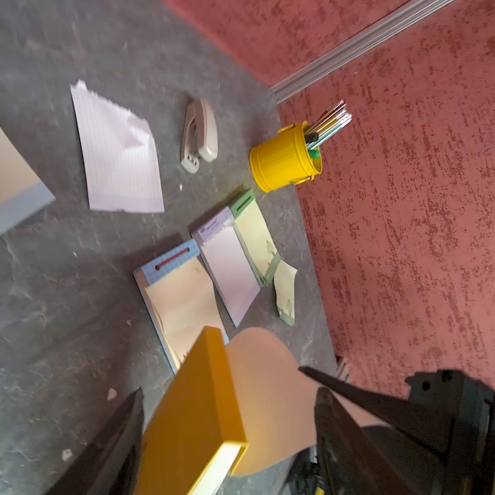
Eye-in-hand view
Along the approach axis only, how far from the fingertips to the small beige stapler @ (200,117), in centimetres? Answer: 36.7 cm
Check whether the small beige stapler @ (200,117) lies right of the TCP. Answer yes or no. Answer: No
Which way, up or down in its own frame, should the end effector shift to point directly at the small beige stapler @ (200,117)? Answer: Up
